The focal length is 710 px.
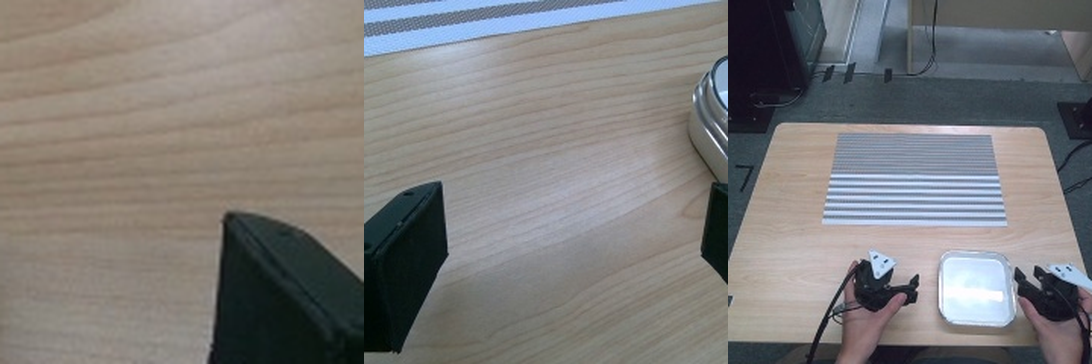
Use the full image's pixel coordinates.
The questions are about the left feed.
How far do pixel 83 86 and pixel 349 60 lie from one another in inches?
2.64

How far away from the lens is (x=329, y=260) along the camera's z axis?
0.301 ft

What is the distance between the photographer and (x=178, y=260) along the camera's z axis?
158mm

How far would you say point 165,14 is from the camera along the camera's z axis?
0.20 m

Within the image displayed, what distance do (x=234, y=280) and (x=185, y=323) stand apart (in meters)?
0.05

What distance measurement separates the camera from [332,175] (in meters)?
0.17

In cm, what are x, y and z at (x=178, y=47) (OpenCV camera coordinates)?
(-0.2, -3.5, 19.6)

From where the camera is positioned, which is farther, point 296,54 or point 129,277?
point 296,54

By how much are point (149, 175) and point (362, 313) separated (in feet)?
0.32

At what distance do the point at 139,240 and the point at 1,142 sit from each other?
0.147ft

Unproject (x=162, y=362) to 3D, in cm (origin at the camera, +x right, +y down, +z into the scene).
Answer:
(-0.4, 3.6, 14.4)

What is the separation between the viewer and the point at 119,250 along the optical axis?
158 millimetres

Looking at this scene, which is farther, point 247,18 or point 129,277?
point 247,18

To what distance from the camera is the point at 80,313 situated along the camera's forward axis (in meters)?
0.15

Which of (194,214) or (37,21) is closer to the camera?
(194,214)

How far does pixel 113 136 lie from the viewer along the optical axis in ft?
0.58

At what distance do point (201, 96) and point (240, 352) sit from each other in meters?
0.10

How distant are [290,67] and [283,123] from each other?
1.8cm

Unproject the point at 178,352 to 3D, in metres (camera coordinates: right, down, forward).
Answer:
(-0.001, 0.034, 0.145)

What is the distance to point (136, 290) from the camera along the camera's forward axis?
15.3 centimetres

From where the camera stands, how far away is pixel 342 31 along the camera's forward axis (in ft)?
0.66
